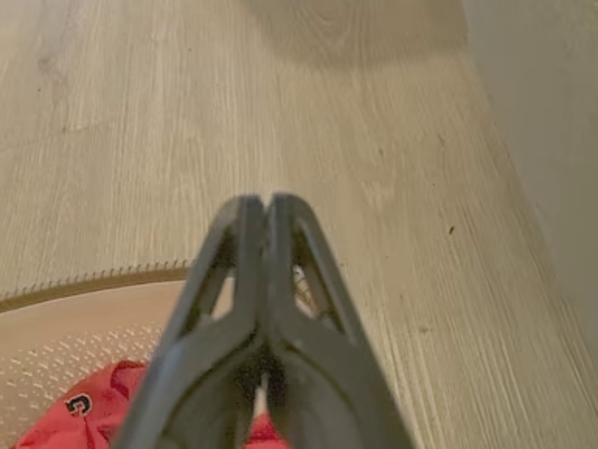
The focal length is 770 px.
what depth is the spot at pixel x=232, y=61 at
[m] ~0.885 m
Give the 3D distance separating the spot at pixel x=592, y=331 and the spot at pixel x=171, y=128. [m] ~0.535 m
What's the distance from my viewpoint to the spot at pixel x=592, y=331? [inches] ~16.7 in
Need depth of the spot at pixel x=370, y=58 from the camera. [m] ~0.821 m
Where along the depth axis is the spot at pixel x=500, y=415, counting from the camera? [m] ~0.565 m
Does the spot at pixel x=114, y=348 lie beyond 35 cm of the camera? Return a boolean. true
